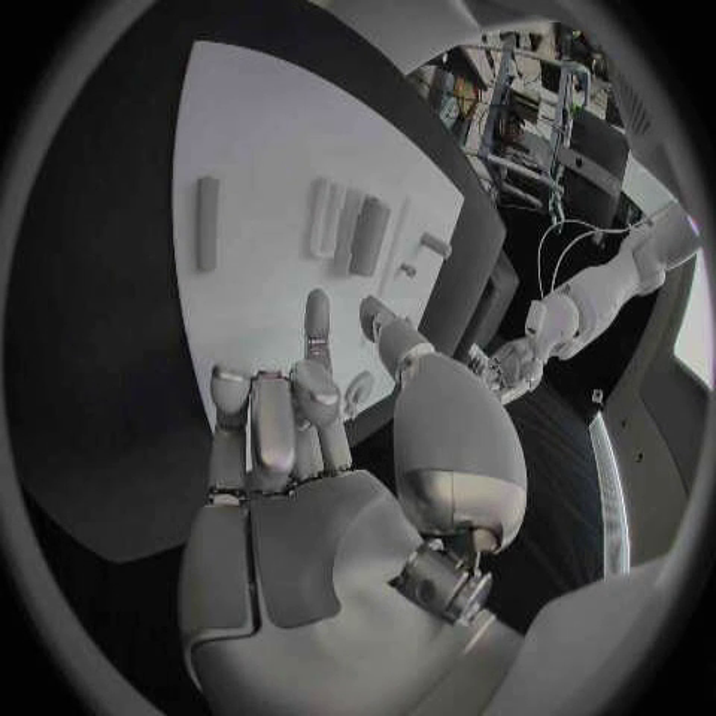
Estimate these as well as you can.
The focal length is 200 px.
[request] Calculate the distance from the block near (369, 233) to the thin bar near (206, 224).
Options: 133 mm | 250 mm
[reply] 133 mm
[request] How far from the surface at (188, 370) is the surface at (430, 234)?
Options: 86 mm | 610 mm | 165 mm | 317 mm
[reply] 317 mm
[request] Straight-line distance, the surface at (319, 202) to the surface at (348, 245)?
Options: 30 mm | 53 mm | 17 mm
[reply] 53 mm
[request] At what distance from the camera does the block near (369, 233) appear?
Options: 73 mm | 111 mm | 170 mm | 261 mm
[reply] 170 mm
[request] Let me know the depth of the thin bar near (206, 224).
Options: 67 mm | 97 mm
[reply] 97 mm
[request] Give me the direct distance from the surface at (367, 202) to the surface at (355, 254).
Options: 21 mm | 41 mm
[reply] 41 mm
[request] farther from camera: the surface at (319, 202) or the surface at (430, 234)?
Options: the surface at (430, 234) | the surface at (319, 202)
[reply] the surface at (430, 234)
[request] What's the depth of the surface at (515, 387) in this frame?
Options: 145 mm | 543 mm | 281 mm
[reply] 281 mm
